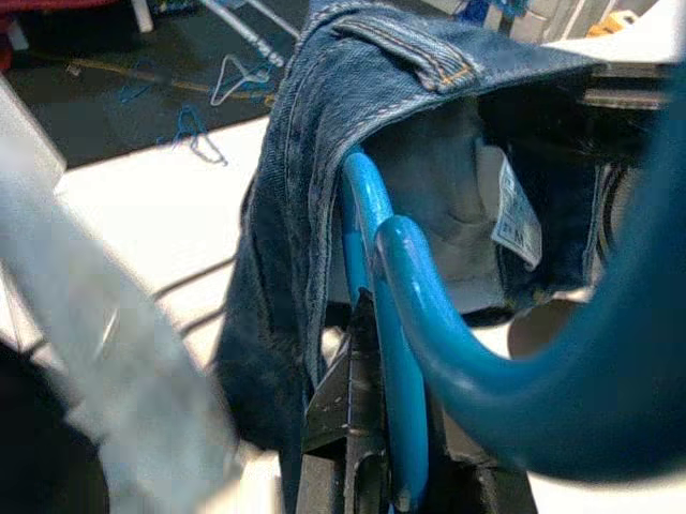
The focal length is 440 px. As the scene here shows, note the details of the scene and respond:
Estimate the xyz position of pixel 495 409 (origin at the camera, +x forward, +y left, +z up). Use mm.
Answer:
(70, -24, -25)

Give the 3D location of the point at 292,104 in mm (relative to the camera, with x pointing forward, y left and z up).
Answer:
(168, 21, 59)

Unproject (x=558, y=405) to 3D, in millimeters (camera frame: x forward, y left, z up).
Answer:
(63, -31, -22)

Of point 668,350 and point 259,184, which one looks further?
point 259,184

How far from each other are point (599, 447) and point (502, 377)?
0.02 meters

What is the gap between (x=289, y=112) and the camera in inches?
6.63

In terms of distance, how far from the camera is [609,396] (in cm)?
5.9

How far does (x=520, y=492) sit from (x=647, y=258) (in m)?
0.05

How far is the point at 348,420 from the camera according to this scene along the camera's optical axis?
0.07 meters

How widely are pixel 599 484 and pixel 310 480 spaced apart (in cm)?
4.3

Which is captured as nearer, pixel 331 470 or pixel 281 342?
pixel 331 470

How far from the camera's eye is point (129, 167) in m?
1.15

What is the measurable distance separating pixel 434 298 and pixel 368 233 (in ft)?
0.07

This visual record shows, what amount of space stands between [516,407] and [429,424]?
0.55 inches

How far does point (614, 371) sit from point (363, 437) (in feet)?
0.12

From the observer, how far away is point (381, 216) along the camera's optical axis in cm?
9.1

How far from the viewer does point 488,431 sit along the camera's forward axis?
0.07m

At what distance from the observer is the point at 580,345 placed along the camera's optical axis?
62 mm

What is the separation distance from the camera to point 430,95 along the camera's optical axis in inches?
4.84

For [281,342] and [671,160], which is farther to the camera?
[281,342]

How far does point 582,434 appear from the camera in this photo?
0.06 metres
